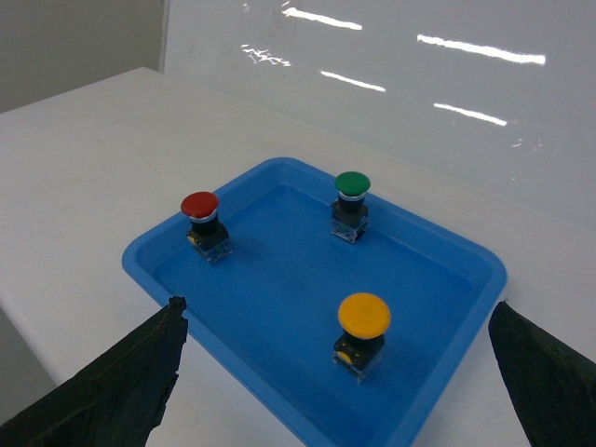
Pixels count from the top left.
1. Along the line the hand is pointing, how far ahead of the fingertips does the yellow button located at (364,314) lie? (Unit: inches)
5.1 inches
2. Along the line the hand is pointing, how far ahead of the fingertips does the red button located at (201,204) lie? (Unit: inches)
10.2 inches
3. Which way, and how far, should the hand shift sideways to be centered on the yellow button located at (364,314)? (Unit: inches)
right 1.4 inches
